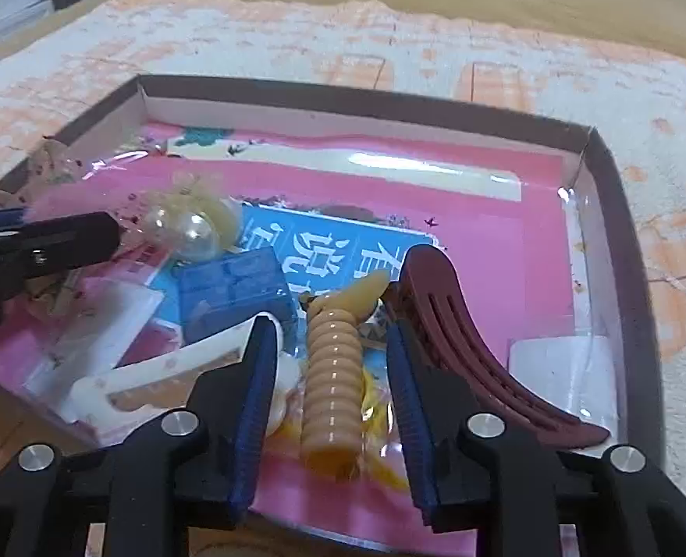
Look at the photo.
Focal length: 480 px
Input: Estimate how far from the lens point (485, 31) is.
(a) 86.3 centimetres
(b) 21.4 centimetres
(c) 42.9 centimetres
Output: (c) 42.9 centimetres
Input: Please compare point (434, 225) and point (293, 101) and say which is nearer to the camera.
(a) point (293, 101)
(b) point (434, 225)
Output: (b) point (434, 225)
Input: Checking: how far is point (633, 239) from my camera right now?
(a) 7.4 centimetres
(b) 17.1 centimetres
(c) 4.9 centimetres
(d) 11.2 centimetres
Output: (b) 17.1 centimetres
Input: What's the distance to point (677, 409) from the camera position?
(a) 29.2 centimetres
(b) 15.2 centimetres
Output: (b) 15.2 centimetres
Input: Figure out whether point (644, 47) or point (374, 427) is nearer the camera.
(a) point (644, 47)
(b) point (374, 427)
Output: (b) point (374, 427)
